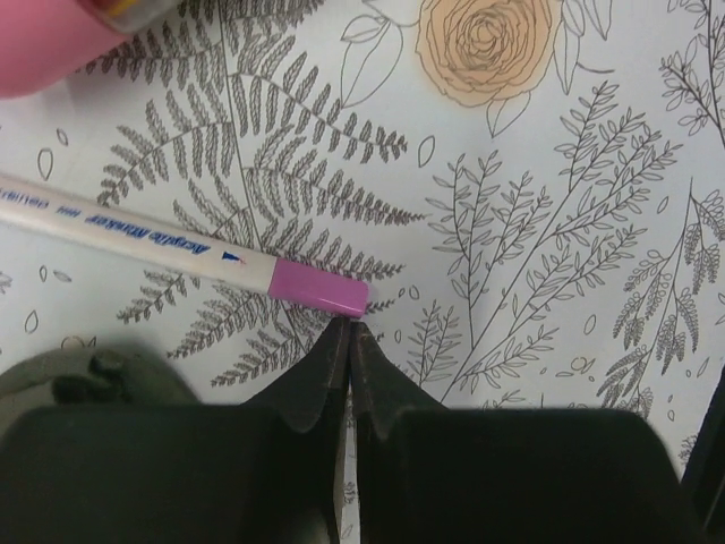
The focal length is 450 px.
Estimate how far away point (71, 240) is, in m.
0.132
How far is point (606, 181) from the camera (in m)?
0.142
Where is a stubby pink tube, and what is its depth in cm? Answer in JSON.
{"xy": [45, 45], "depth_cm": 8.7}
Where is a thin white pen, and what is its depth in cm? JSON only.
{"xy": [170, 249], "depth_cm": 13.5}
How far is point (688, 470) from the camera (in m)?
0.194
